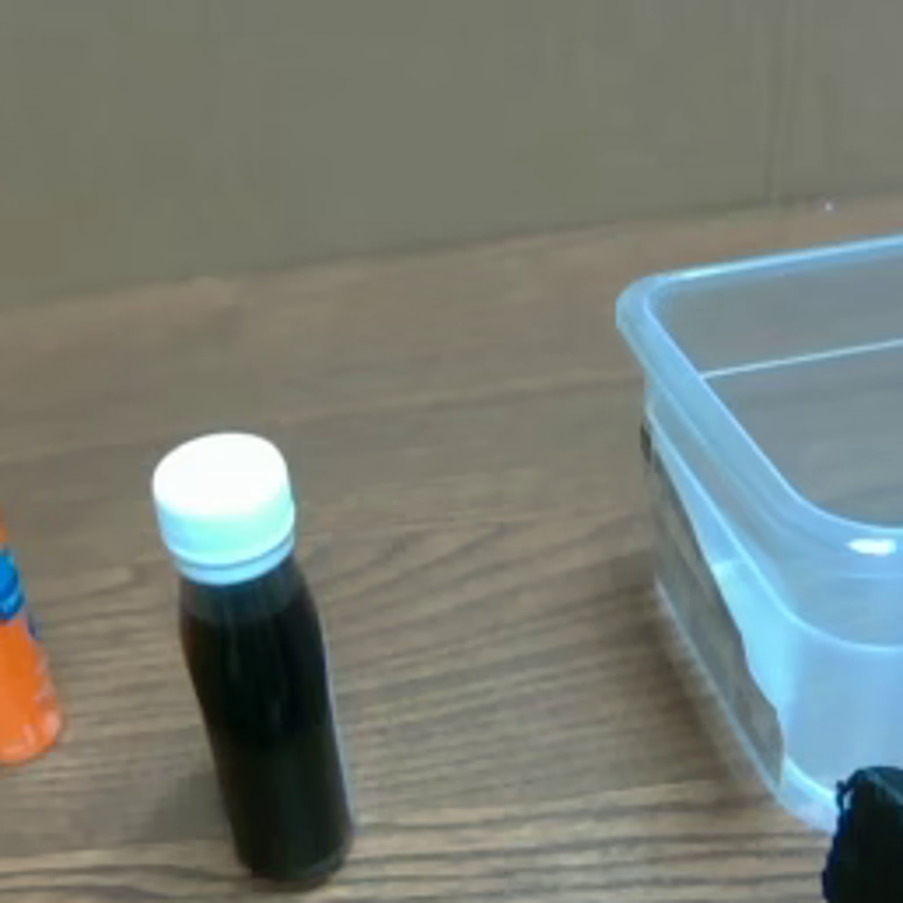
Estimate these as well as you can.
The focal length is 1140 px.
Q: I want to know how far the white cap at (222, 477) is from the camera. No need to be exact.
A: Approximately 24 centimeters.
Q: open gripper how much for the white cap at (222, 477)? No need to be exact.
A: Approximately 3 centimeters.
